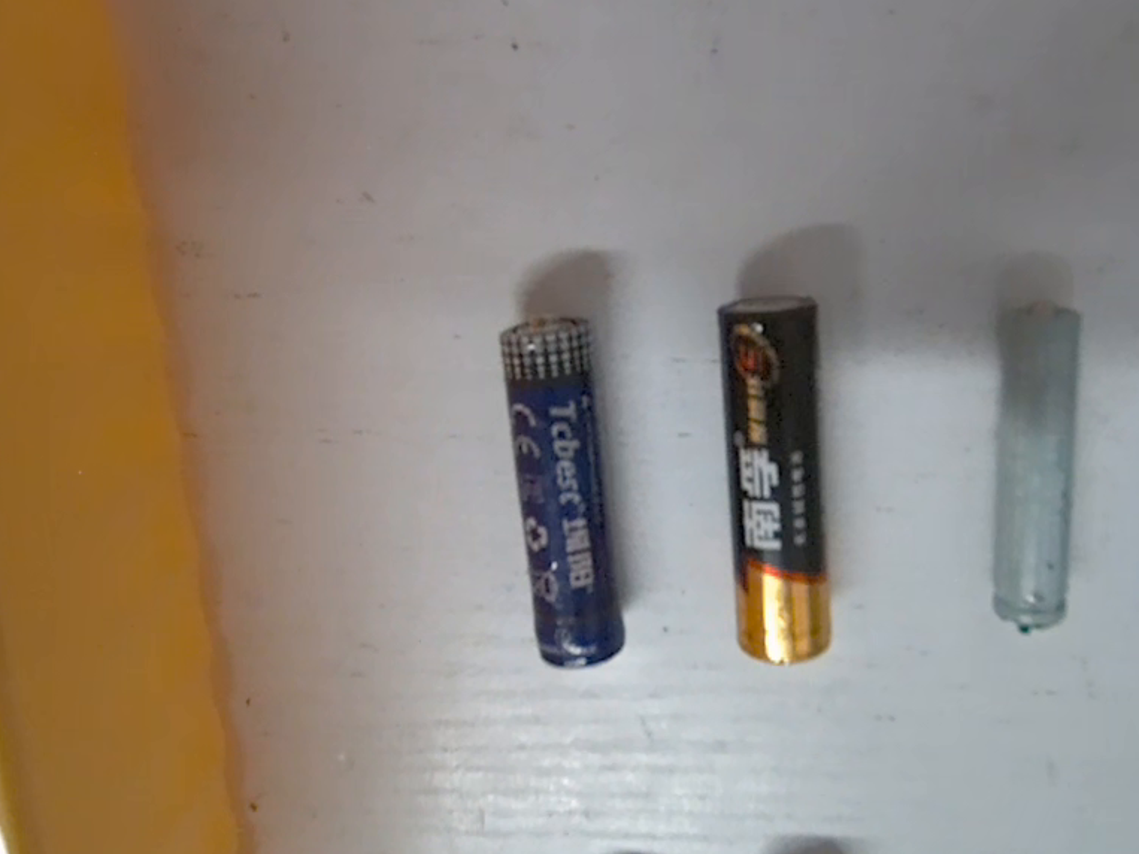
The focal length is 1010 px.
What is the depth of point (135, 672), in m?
0.13
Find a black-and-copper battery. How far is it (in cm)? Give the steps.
Pixel: (763, 327)
Edge pixels: (767, 297), (785, 664)
Size in pixels = sqrt((785 - 767)^2 + (664 - 297)^2) = 367 px
Real size ≈ 5.0 cm
Distance = focal length * real size / size in pixels = 1010 * 5.0 / 367 = 13.8 cm
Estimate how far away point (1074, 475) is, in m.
0.15
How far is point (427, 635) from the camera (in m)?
0.16
